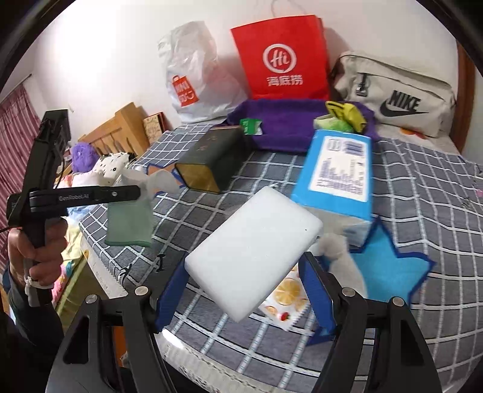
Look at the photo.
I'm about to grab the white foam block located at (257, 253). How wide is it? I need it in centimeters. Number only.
5.0
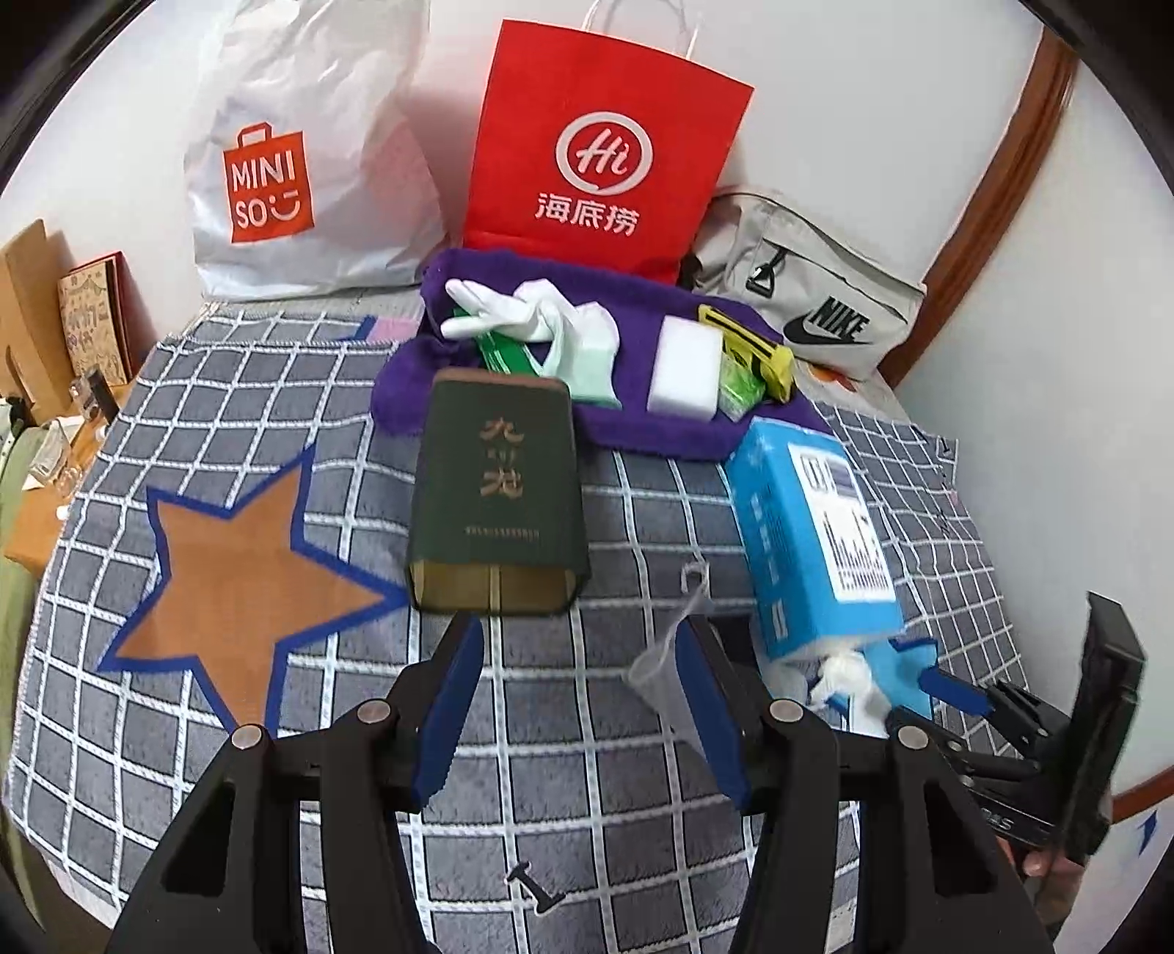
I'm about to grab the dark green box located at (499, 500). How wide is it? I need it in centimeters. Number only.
7.8
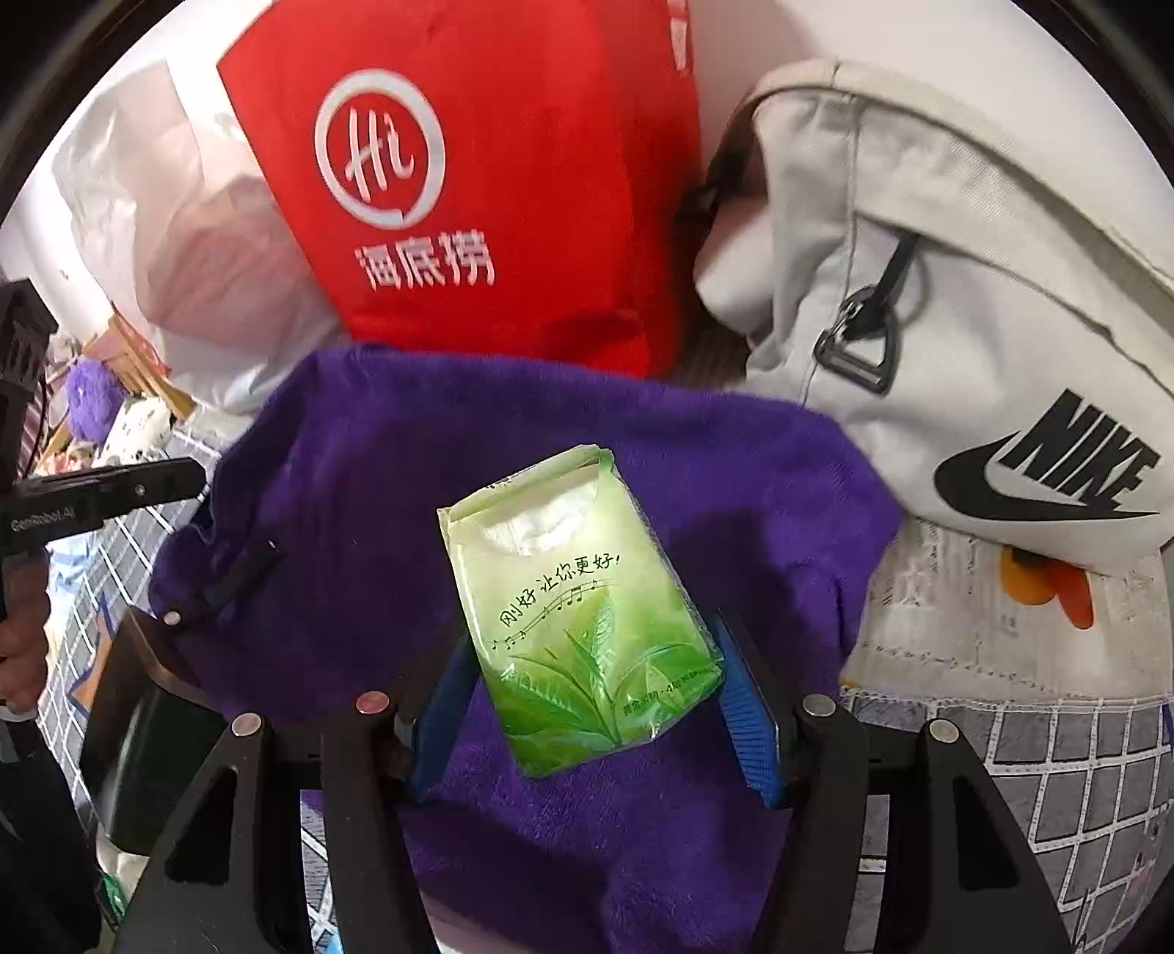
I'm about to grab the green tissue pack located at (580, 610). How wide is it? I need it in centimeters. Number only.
4.9
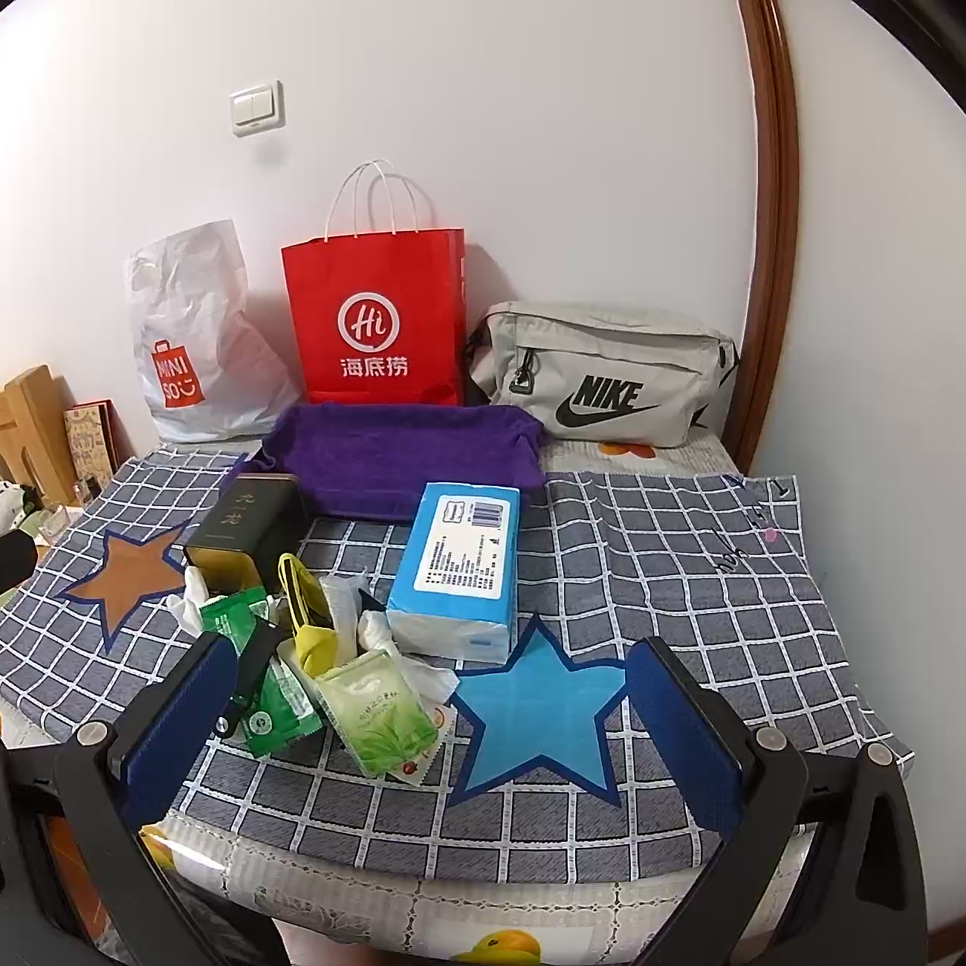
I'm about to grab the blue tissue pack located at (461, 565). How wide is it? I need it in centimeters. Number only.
9.0
